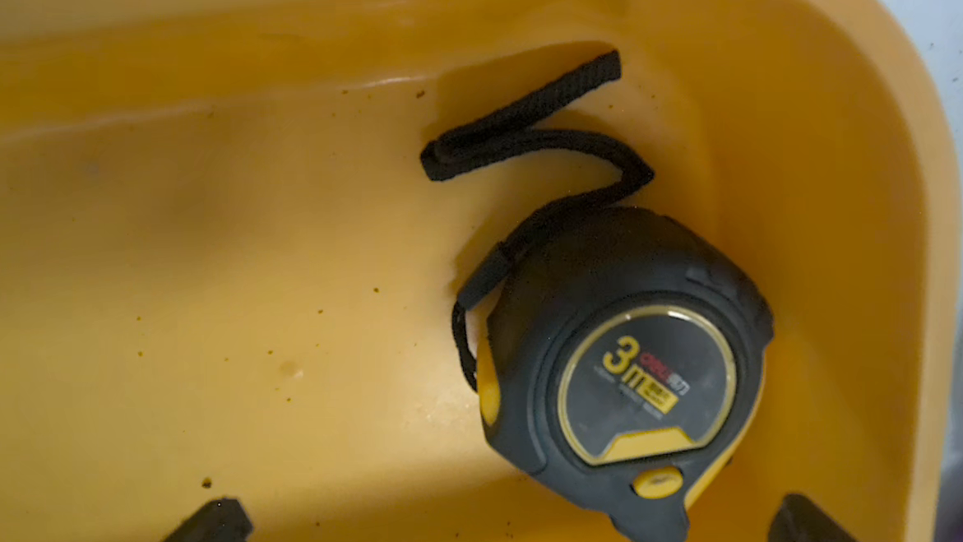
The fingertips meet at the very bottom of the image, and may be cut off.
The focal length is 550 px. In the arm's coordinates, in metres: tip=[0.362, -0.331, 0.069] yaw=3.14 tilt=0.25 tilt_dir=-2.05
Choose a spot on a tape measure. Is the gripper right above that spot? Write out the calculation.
Tape measure: at (627, 382)
Spot straight below the gripper: (497, 433)
Gap right in the picture ≈ 0.027 m
Gap up in the picture ≈ 0.011 m
Picture right, in the arm's axes = (cos(yaw), sin(yaw)) = (cos(3.14), sin(3.14)) = (-1.000, 0.002)
Picture up, in the arm's axes = (-sin(yaw), cos(yaw)) = (-0.002, -1.000)
Move = gap right × picture right + gap up × picture up = 0.027 × (-1.000, 0.002) + 0.011 × (-0.002, -1.000) = (-0.027, -0.011) m
Target = tip + move = (0.362, -0.331) + (-0.027, -0.011) = (0.335, -0.342) m
Length of the move = √((-0.027)² + (-0.011)²) = 0.029 m
Lined up (within 0.02 m)? 0.029 ≥ 0.02, so no
